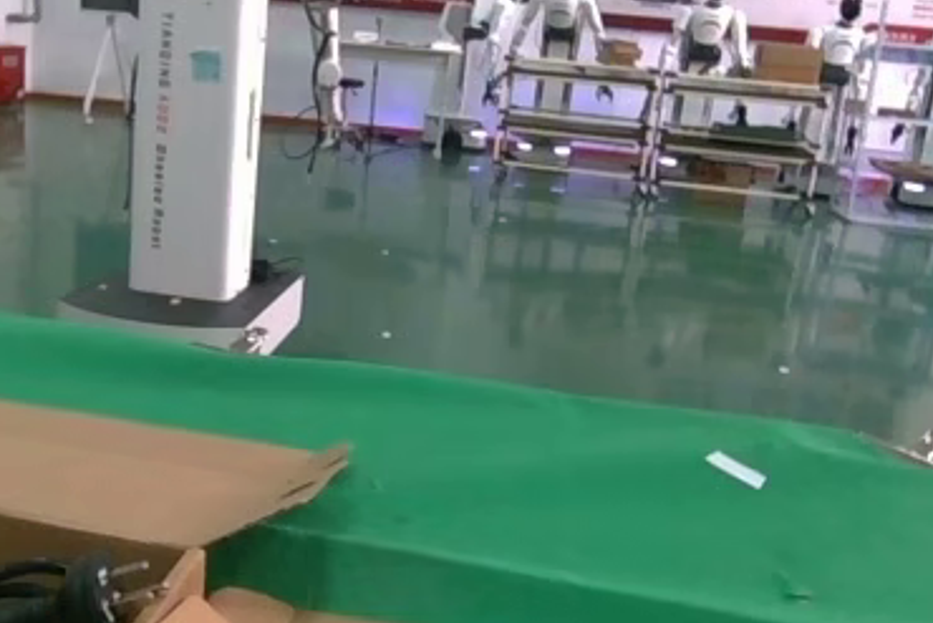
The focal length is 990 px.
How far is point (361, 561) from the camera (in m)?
0.51
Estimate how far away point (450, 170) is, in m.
5.97
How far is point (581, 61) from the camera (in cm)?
590.0
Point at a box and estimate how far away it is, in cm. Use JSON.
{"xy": [782, 61], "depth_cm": 569.1}
